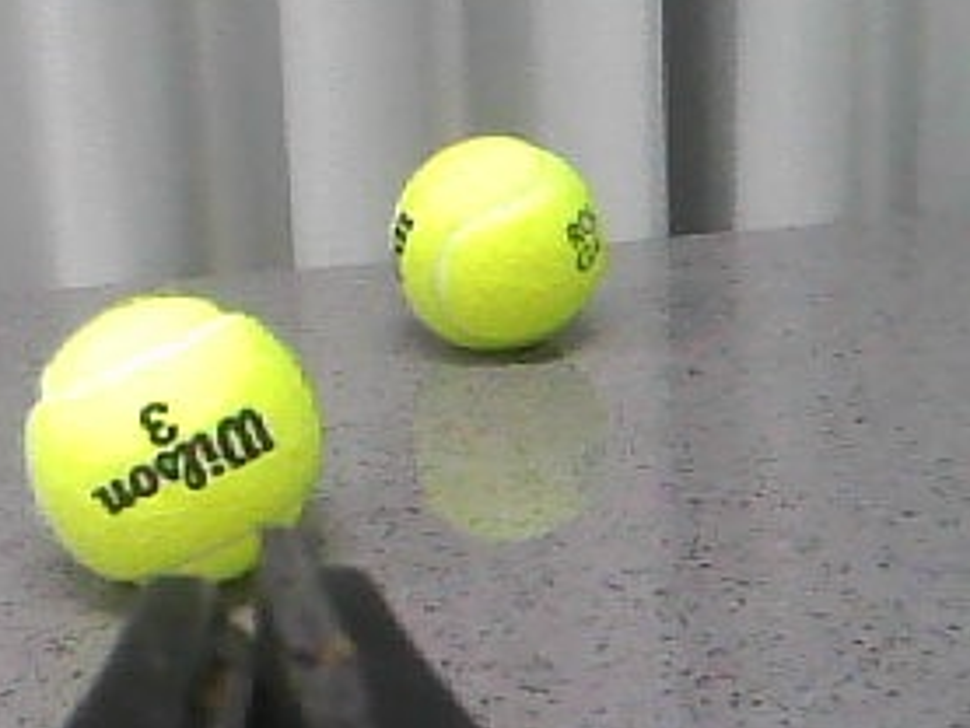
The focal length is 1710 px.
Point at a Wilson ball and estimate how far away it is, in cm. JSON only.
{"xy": [166, 442], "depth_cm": 37.2}
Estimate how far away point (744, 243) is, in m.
0.659
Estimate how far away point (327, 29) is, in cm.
64.9
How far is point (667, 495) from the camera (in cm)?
43.1
